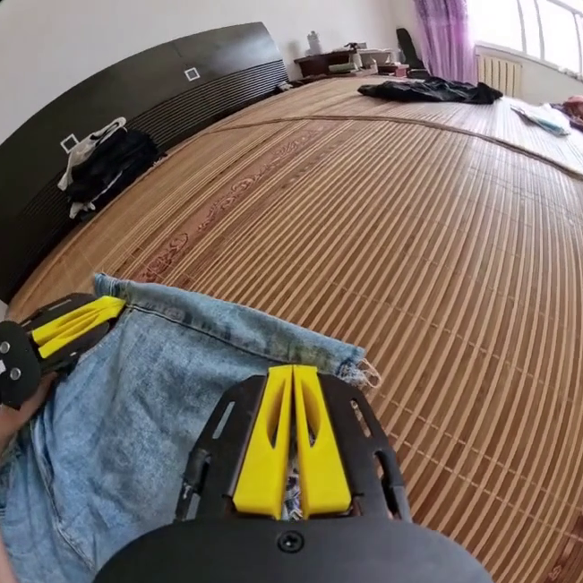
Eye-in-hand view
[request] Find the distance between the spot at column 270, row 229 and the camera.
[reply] roughly 32.5 cm
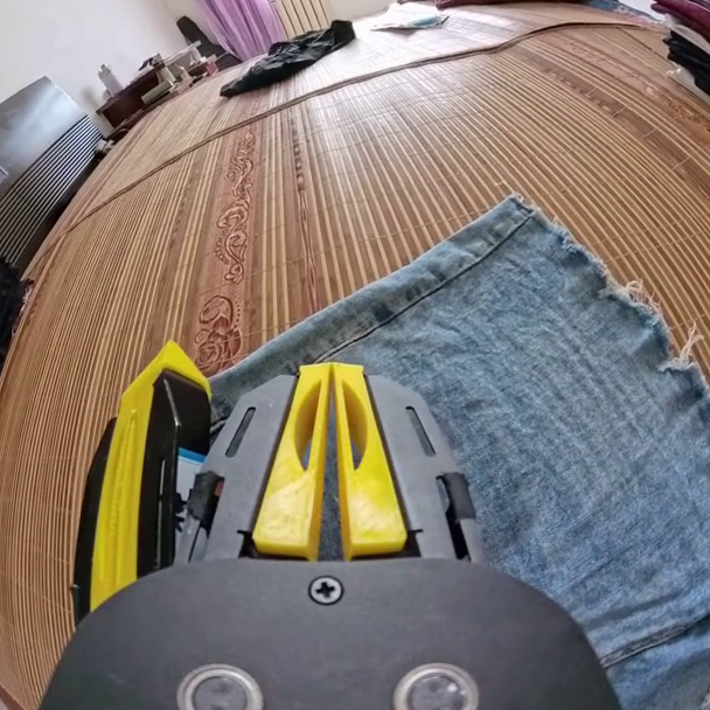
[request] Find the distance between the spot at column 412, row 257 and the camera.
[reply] roughly 28.9 cm
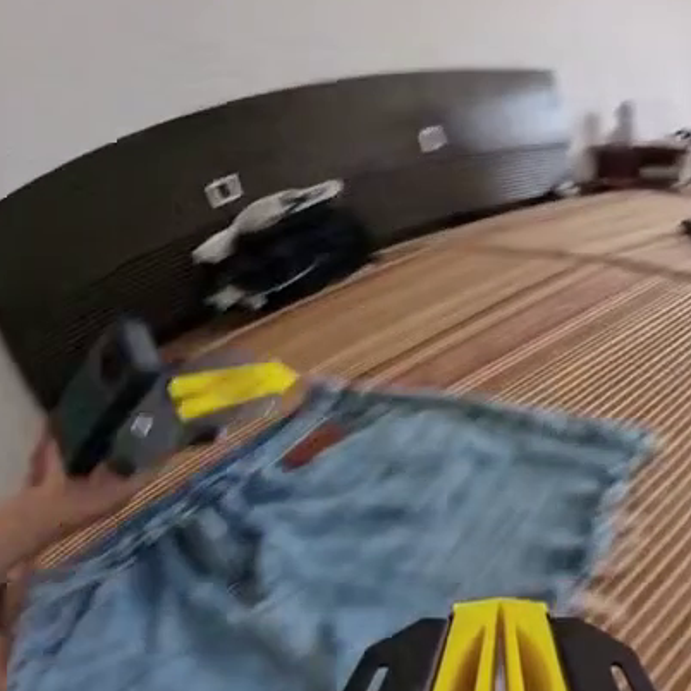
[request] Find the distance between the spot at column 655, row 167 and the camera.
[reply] roughly 200.6 cm
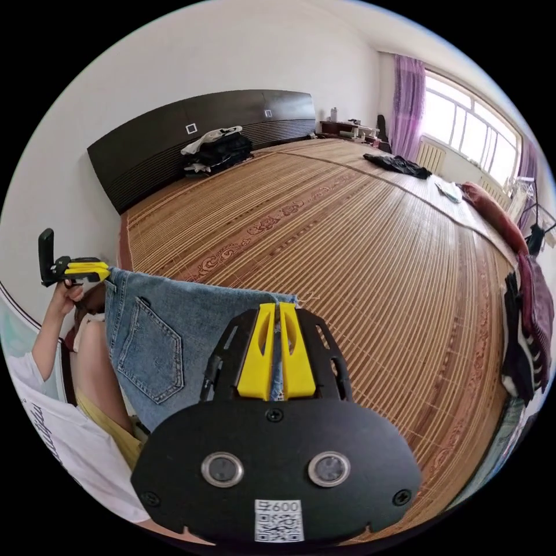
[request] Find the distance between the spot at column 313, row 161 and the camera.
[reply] roughly 80.2 cm
